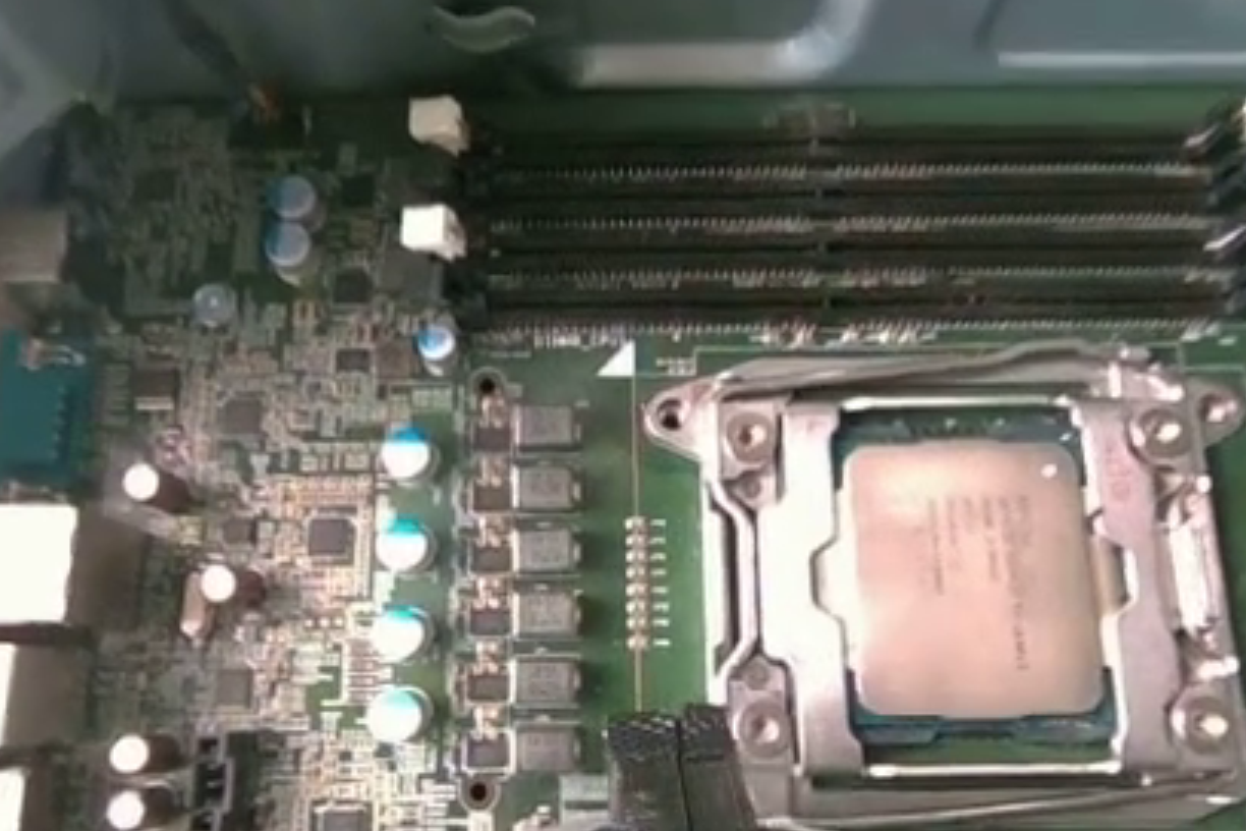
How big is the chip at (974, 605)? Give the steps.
Actual size: about 4.3 cm
Edges: (974, 441), (974, 719)
Size in the image = 719 - 441 = 278 px
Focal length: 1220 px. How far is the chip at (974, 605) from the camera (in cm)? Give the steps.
Distance = focal length * actual size / size in the image = 1220 * 4.3 / 278 = 18.9 cm
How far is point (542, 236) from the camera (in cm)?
21.9
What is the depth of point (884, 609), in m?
0.192
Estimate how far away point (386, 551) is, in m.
0.196
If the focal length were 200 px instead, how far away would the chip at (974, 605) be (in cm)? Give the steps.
Distance = focal length * actual size / size in the image = 200 * 4.3 / 278 = 3.1 cm
